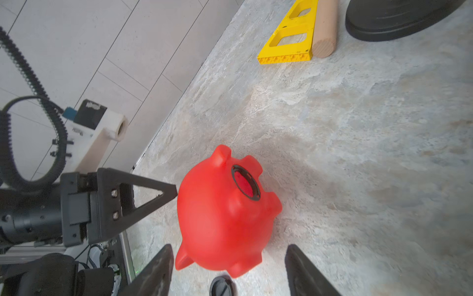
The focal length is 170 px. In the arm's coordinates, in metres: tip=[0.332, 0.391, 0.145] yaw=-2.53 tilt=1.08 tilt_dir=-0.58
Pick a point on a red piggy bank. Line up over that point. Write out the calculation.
Red piggy bank: at (227, 211)
Going straight down, the gripper lands at: (294, 253)
Error right in the image: about -0.023 m
Error up in the image: about 0.030 m
Image right, in the arm's axes = (cos(yaw), sin(yaw)) = (cos(-2.53), sin(-2.53)) = (-0.819, -0.574)
Image up, in the arm's axes = (-sin(yaw), cos(yaw)) = (0.574, -0.819)
Move = error right * image right + error up * image up = -0.023 * (-0.819, -0.574) + 0.030 * (0.574, -0.819) = (0.036, -0.011) m
New position = tip + move = (0.332, 0.391) + (0.036, -0.011) = (0.368, 0.380) m
Length of the move = sqrt(0.036^2 + (-0.011)^2) = 0.038 m
Lined up to begin with (within 0.02 m)? 0.038 >= 0.02, so no
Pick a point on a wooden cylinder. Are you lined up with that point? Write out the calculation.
Wooden cylinder: at (324, 41)
Going straight down, the gripper lands at: (294, 253)
Error right in the image: about 0.094 m
Error up in the image: about 0.246 m
Image right, in the arm's axes = (cos(yaw), sin(yaw)) = (cos(-2.53), sin(-2.53)) = (-0.819, -0.574)
Image up, in the arm's axes = (-sin(yaw), cos(yaw)) = (0.574, -0.819)
Move = error right * image right + error up * image up = 0.094 * (-0.819, -0.574) + 0.246 * (0.574, -0.819) = (0.064, -0.255) m
New position = tip + move = (0.332, 0.391) + (0.064, -0.255) = (0.396, 0.136) m
Length of the move = sqrt(0.064^2 + (-0.255)^2) = 0.263 m
Lined up (within 0.02 m)? 0.263 >= 0.02, so no
